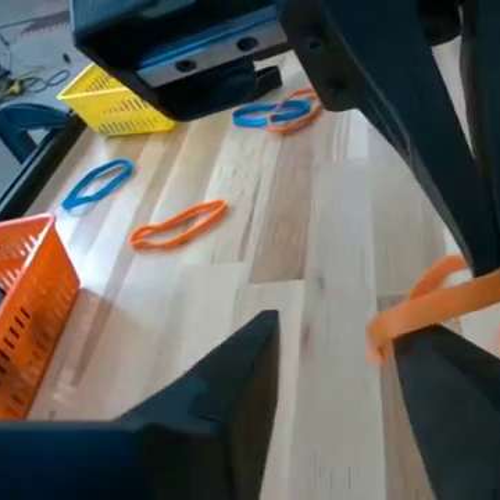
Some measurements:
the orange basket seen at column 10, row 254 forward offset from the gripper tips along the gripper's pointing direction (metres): 0.199
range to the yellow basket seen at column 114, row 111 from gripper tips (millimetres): 423
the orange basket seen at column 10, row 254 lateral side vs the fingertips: left
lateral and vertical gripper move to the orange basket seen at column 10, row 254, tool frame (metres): left by 0.216; down by 0.053
